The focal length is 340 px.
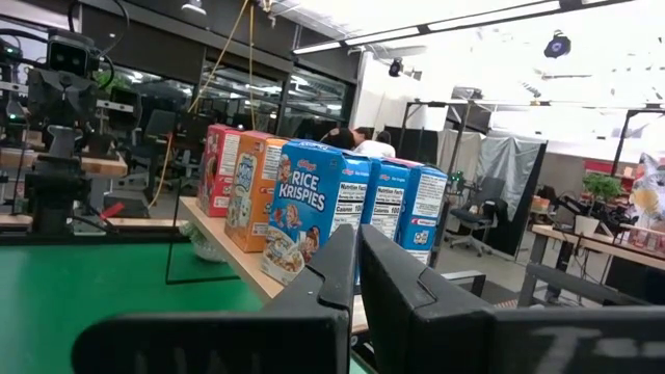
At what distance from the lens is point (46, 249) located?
21.69 inches

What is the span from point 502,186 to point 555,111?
116.8 cm

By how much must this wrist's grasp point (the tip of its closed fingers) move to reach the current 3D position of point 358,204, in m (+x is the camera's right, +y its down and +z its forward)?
(0.013, -0.004, 0.165)

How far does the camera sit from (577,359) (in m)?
0.036

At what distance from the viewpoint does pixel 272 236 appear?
301mm

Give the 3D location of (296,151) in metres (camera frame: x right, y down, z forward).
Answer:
(-0.029, -0.030, 0.295)

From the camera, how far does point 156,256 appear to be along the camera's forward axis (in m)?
0.619

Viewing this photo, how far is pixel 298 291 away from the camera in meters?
0.065

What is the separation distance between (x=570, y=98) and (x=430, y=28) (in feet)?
6.370

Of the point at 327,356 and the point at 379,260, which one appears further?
the point at 379,260

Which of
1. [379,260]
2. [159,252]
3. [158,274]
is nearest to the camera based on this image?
[379,260]

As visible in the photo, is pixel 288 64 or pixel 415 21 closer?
pixel 415 21

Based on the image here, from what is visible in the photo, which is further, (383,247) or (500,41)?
(500,41)

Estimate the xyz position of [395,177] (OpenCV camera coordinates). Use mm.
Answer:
(56, -7, 291)

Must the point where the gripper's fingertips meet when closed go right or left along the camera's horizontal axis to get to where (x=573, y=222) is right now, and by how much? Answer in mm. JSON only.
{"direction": "right", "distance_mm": 1250}

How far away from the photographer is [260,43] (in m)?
4.078

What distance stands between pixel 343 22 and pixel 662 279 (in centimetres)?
378.5

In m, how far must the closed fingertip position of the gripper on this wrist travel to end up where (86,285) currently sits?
0.528

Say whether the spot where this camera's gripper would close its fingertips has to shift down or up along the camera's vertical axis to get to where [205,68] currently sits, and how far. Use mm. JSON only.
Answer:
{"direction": "up", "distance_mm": 1322}

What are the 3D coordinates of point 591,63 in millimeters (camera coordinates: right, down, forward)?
(2772, -1291, 3540)

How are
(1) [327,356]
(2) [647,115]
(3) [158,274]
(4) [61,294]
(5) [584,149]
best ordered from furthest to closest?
(5) [584,149] → (2) [647,115] → (3) [158,274] → (4) [61,294] → (1) [327,356]

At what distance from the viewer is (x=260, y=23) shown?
4042mm

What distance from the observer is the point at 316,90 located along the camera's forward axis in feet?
14.915

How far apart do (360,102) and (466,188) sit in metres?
1.794

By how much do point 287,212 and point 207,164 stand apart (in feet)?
0.800

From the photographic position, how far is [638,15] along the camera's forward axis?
2.868m

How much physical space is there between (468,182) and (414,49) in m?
1.905
